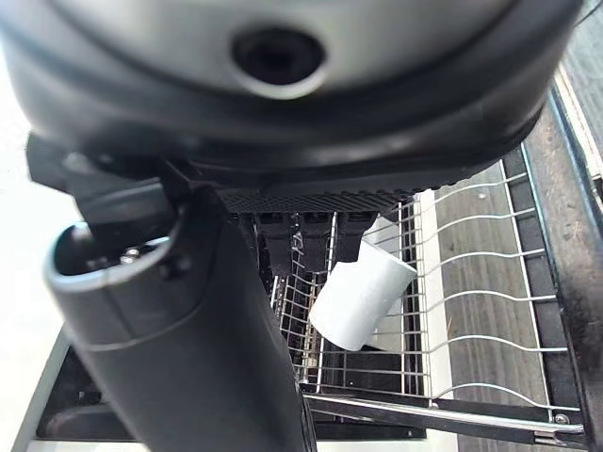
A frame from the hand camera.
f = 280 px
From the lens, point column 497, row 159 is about six centimetres away.
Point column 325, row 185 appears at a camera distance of seven centimetres.
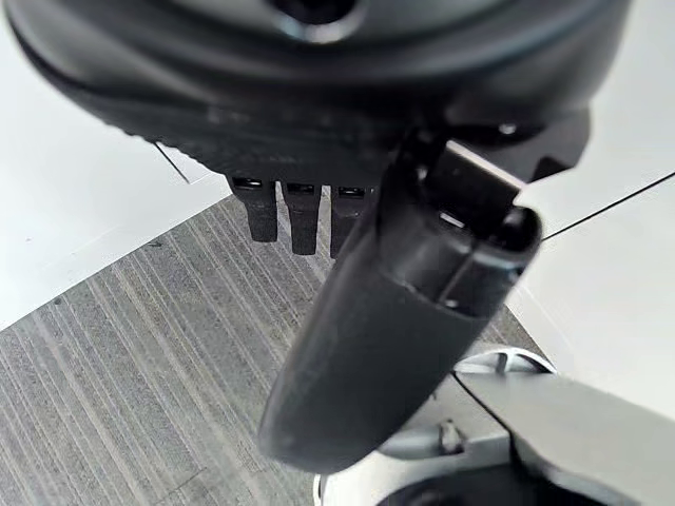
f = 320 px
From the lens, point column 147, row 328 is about sixty-four centimetres away.
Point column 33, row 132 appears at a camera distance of thirty-one centimetres.
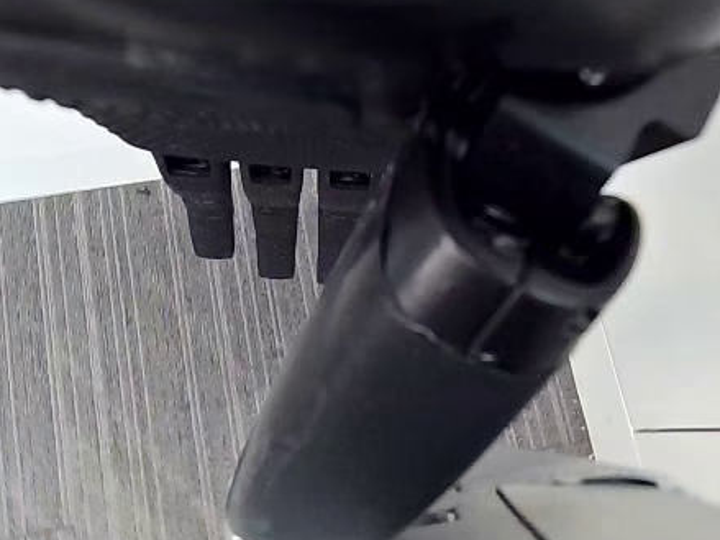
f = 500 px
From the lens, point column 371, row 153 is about seven centimetres away.
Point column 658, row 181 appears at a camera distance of forty-five centimetres.
